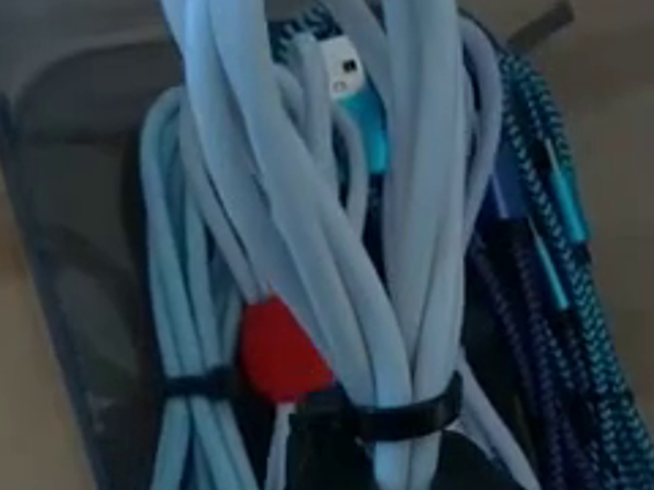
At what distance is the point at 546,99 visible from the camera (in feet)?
0.657

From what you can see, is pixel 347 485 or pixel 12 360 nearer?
pixel 347 485

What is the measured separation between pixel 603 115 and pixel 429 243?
0.520ft

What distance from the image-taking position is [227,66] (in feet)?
0.281

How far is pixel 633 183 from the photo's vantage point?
9.28 inches

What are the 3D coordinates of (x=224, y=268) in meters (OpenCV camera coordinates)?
(-0.020, 0.005, 0.175)

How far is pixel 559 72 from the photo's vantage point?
23.2 centimetres

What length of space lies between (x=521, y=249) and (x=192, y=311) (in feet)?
0.236

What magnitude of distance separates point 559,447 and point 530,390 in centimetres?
1.4

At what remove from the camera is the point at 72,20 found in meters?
0.185

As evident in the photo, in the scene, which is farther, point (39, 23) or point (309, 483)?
point (39, 23)

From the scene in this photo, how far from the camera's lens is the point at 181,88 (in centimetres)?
18.5

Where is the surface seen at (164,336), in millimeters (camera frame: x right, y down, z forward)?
(-32, 18, 172)

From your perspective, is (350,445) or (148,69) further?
(148,69)

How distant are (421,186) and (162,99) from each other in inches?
4.02

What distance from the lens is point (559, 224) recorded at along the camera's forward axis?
195 millimetres

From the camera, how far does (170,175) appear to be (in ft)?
0.585
